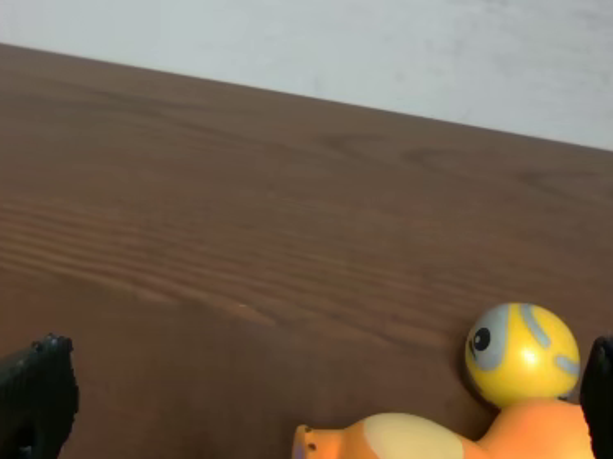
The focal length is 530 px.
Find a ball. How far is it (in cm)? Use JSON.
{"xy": [520, 348], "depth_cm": 26.4}
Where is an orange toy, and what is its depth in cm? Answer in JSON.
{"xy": [535, 441], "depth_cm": 21.3}
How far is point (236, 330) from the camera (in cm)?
31.8
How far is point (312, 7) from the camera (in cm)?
57.1
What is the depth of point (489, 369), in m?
0.27
